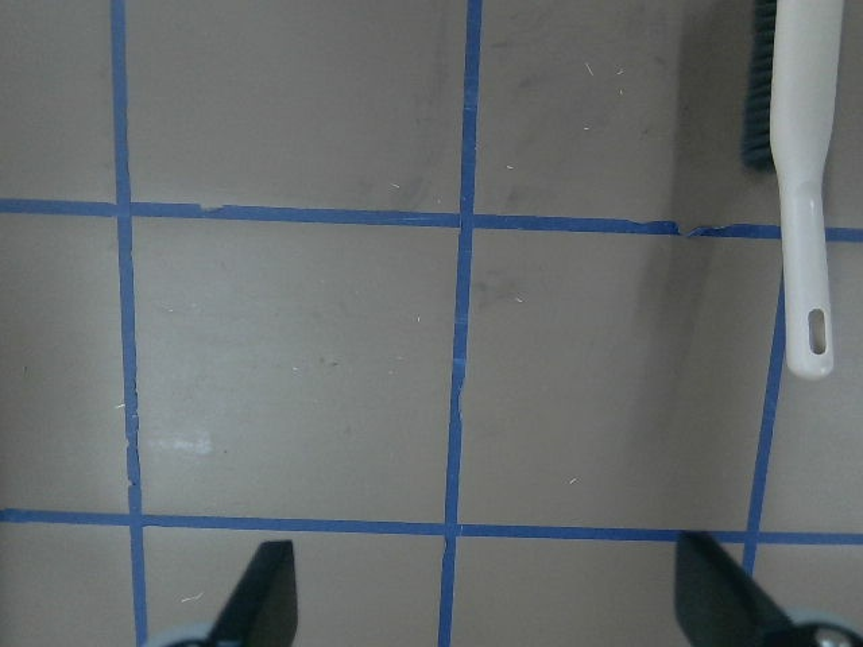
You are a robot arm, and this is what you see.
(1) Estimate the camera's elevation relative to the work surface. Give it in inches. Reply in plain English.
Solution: The camera is 17.8 inches above the work surface.
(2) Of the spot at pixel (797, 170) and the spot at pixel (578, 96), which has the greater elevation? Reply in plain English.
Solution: The one that's higher is the spot at pixel (797, 170).
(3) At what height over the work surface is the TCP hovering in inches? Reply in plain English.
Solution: To bring its tips level with the work surface, the hand must descend 12.0 inches.
